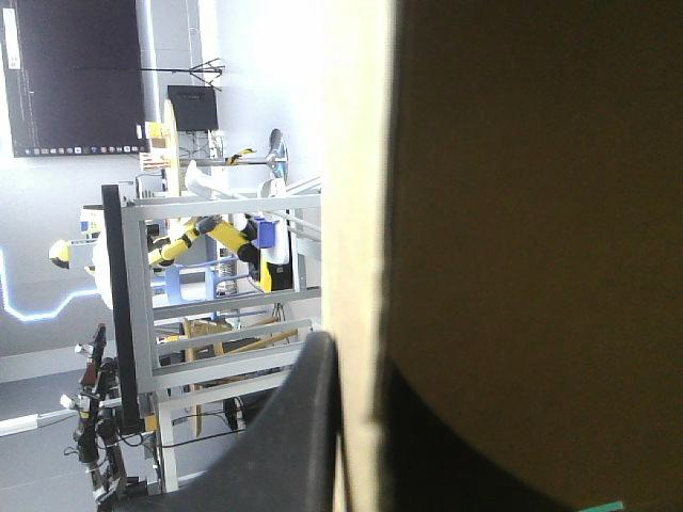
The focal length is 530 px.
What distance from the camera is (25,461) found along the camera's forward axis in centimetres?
365.4

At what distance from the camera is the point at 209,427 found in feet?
8.380

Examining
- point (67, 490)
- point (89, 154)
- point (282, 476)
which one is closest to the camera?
point (282, 476)

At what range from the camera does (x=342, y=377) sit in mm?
105

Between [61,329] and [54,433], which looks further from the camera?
[61,329]

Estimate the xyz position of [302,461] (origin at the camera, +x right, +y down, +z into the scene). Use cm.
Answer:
(-0.5, 3.0, 6.9)

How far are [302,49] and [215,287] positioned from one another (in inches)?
79.59

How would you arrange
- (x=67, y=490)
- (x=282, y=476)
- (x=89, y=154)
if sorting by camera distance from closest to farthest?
(x=282, y=476) → (x=67, y=490) → (x=89, y=154)

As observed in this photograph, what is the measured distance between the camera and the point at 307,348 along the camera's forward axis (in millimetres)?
105

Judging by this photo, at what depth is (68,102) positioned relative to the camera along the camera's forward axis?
16.366ft

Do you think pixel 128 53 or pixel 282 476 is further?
pixel 128 53

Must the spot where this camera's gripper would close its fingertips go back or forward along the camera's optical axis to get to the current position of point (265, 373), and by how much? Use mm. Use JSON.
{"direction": "forward", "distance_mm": 2016}

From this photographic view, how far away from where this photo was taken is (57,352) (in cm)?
504.0

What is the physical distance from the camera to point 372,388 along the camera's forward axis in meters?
0.088

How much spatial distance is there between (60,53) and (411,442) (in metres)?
5.767

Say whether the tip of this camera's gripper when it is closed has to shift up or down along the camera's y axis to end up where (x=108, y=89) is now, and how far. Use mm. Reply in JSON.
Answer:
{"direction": "up", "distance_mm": 1385}

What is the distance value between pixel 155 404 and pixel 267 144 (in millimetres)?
2645

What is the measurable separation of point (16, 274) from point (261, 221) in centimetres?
349.2

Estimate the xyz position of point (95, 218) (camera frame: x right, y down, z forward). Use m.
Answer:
(-1.263, -0.061, 2.777)

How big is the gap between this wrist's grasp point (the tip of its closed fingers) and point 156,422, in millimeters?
2021

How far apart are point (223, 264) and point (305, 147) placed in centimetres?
142.3

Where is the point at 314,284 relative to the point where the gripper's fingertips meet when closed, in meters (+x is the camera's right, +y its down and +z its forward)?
(-0.141, 0.298, 3.054)

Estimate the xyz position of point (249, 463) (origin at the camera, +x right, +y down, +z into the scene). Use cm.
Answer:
(-1.2, 3.1, 6.9)

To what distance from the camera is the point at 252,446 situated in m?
0.074

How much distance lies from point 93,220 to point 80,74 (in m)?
2.870

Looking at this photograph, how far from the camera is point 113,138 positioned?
513.6cm

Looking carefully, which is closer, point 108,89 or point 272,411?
point 272,411
